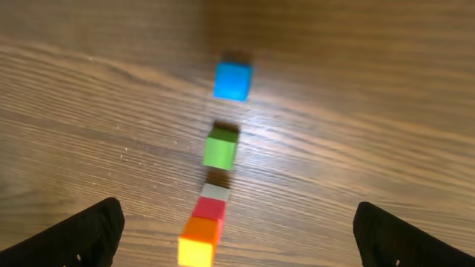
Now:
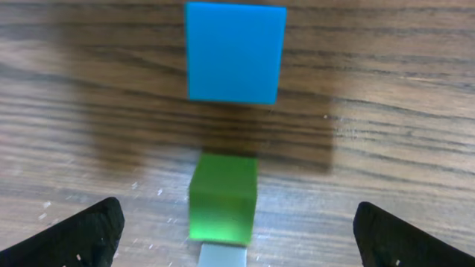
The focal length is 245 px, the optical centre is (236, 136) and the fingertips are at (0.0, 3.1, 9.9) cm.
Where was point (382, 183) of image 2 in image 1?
[302, 154]
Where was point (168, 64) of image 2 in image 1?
[205, 83]
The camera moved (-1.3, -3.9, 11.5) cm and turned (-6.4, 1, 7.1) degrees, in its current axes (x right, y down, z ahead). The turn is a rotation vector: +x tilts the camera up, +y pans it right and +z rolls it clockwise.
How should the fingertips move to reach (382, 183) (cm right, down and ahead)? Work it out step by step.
Match in image 1: (302, 154)
Lens distortion: small
With the camera's turn undone = (302, 154) rotated by (6.4, -1, -7.1) degrees = (297, 119)
Disparity in x = 297 − 382 = -85 px
Pixels from centre = 297 − 236 = 61 px
Depth = (focal length × move right − pixels from centre × move ahead) / disparity = (245 × (-1.3) − 61 × 11.5) / (-85) = (-318.5 − 701.5) / (-85) = -1020 / (-85) = 12.0 cm
Right of the camera = (x − centre x) × depth / focal length = (382 − 236) × 12.0 / 245 = 7.2 cm
Down from the camera = (y − centre y) × depth / focal length = (183 − 136) × 12.0 / 245 = 2.3 cm
From the fingertips = (right, down, depth) − fingertips = (7.2, 2.3, 12.0) − (0.0, 3.1, 9.9) = (7.2, -0.8, 2.1) cm
Between the fingers? no
